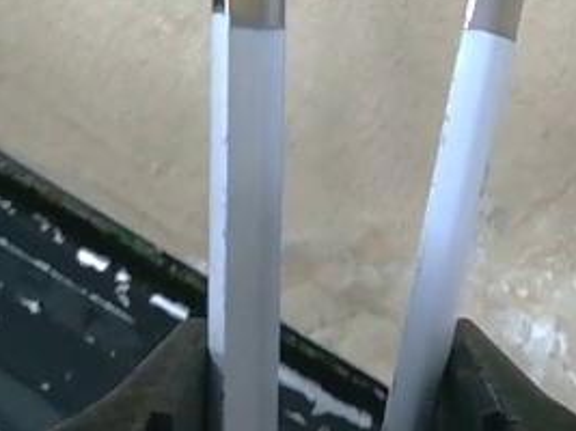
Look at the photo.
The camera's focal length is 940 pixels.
The camera is separated from the surface at (441, 408) by 13cm.
The camera is separated from the surface at (18, 203) by 22cm.
The camera is separated from the surface at (331, 160) by 19cm.
The camera is separated from the surface at (311, 235) by 20cm.
The camera is separated from the surface at (5, 173) by 22cm.
